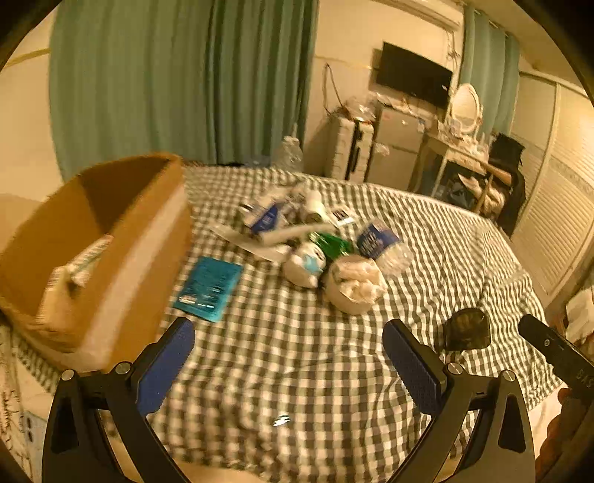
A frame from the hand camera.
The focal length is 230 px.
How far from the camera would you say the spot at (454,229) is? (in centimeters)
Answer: 44.8 centimetres
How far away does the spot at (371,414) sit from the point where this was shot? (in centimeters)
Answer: 18.4 centimetres
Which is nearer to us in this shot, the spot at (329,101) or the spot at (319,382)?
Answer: The spot at (319,382)
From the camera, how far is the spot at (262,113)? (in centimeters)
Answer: 178.0 centimetres
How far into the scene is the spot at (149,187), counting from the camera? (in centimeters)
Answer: 19.6 centimetres
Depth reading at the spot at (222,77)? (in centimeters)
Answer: 151.3 centimetres
